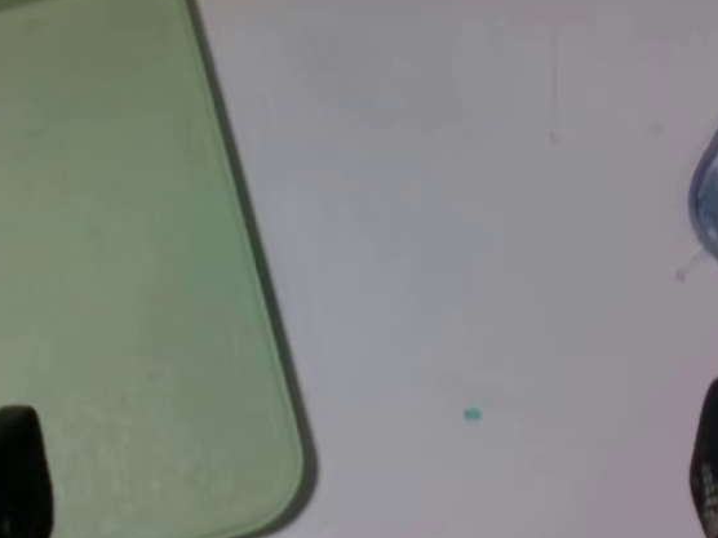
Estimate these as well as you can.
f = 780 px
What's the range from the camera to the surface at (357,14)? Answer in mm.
505 mm
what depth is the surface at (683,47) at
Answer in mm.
485 mm
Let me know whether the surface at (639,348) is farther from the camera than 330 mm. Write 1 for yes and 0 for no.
1
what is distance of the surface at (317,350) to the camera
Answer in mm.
416 mm
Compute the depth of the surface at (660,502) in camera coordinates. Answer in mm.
384 mm
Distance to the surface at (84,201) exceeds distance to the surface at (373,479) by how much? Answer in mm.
66 mm
